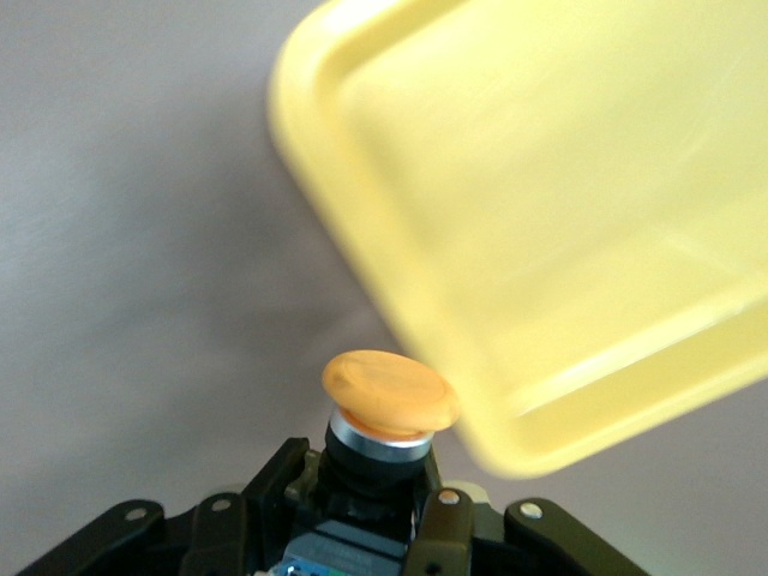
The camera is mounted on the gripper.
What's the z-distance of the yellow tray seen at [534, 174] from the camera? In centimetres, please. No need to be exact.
22 centimeters
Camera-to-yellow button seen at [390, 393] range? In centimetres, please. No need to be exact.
12 centimeters
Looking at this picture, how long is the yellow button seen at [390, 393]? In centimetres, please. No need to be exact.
4 centimeters
